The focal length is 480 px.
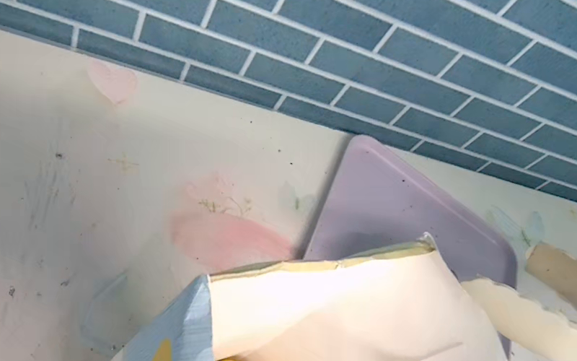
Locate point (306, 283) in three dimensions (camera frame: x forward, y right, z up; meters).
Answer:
(0.190, 0.006, -0.039)

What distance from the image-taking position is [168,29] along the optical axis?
20.67 inches

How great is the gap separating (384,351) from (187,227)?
0.998ft

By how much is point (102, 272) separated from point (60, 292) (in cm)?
4.0

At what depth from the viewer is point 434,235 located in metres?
0.642

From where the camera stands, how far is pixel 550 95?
688 millimetres

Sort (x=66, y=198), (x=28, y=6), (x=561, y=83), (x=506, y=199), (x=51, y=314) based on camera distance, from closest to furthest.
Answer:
(x=51, y=314) → (x=66, y=198) → (x=28, y=6) → (x=561, y=83) → (x=506, y=199)

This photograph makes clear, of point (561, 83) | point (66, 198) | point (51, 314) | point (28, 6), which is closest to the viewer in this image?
point (51, 314)

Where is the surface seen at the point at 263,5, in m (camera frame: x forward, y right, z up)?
(0.526, -0.030, 0.155)

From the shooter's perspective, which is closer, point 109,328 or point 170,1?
point 109,328

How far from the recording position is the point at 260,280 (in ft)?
0.582

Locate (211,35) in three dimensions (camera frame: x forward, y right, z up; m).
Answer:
(0.540, -0.085, 0.136)

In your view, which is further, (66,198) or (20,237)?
(66,198)

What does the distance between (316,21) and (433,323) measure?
1.358 feet

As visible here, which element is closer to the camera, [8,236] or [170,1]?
[8,236]

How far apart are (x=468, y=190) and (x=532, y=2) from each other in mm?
239

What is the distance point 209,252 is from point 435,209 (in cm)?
33.0

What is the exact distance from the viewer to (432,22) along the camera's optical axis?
0.574m

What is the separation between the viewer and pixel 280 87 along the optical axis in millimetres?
613

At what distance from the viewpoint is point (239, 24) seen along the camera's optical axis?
1.760ft

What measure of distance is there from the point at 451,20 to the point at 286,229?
26.2 centimetres

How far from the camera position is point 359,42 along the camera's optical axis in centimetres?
57.9

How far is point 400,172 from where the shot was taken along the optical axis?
0.653 meters
